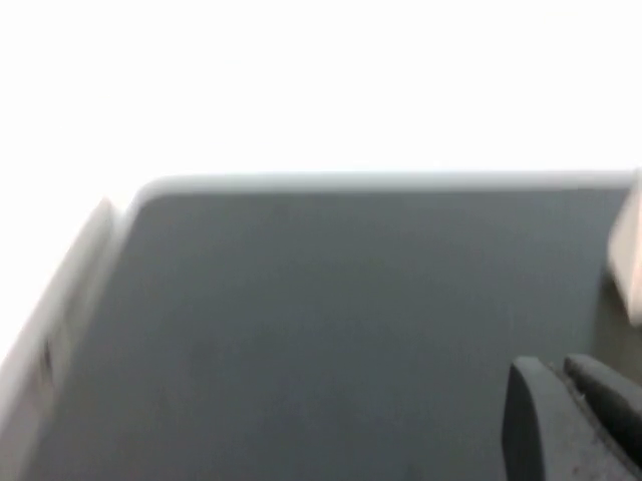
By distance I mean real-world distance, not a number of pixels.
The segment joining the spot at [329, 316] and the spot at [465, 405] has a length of 11.6 cm.
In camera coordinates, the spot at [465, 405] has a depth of 36.4 cm.
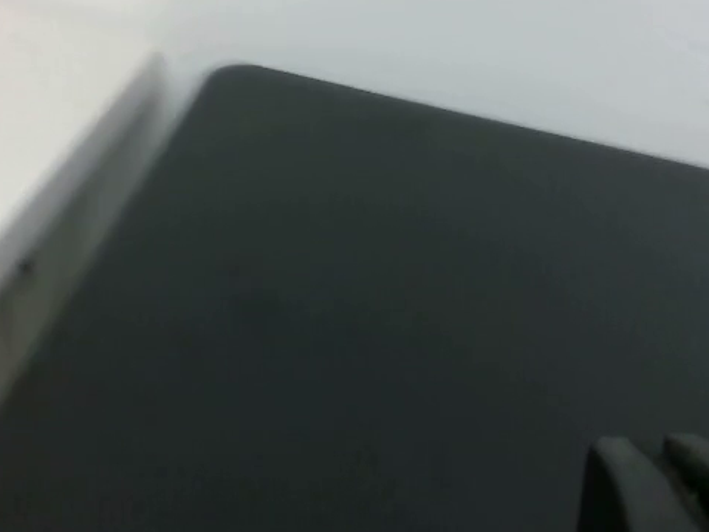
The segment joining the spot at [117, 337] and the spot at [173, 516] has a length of 9.8 cm.
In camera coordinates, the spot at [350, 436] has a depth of 37.2 cm.
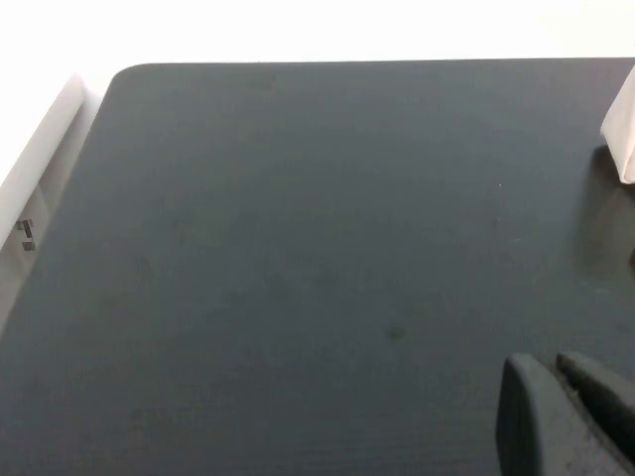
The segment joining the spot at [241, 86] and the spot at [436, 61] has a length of 18.5 cm.
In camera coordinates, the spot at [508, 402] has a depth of 10.8 cm.
